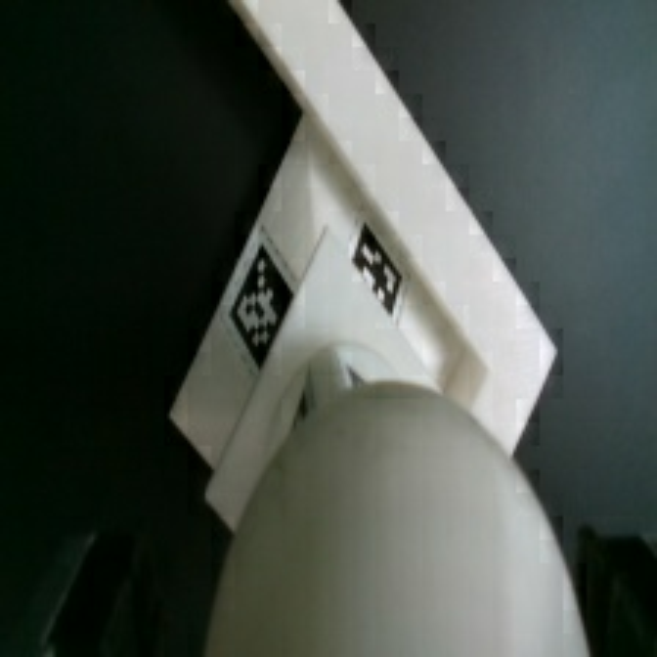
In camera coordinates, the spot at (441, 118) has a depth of 19.7 cm.
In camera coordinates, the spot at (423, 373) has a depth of 14.0 cm.
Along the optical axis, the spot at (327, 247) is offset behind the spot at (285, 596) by 7.3 cm.
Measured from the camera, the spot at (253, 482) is 13.6 cm away.
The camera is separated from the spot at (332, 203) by 18.0 cm.
